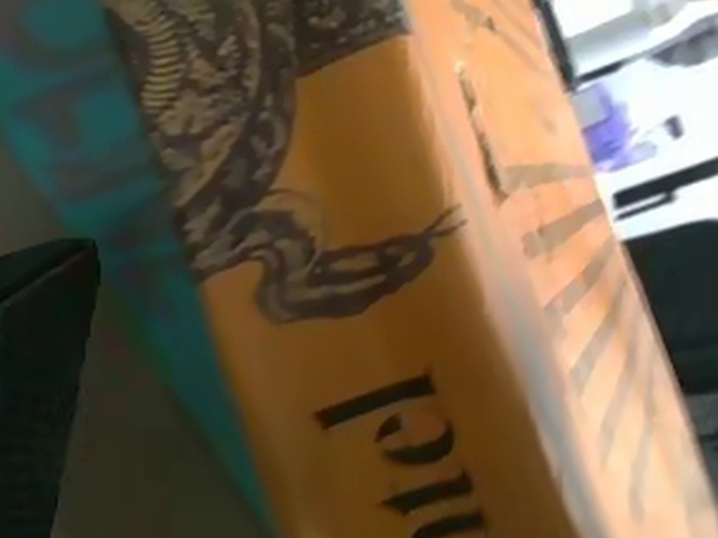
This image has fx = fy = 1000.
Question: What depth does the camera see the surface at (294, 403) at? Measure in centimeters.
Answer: 7.1 centimeters

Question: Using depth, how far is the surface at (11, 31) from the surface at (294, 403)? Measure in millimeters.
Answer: 75 millimeters

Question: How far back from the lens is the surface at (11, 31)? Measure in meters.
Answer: 0.121 meters

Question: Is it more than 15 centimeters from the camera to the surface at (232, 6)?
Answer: no

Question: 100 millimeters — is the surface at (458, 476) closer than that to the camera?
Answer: yes

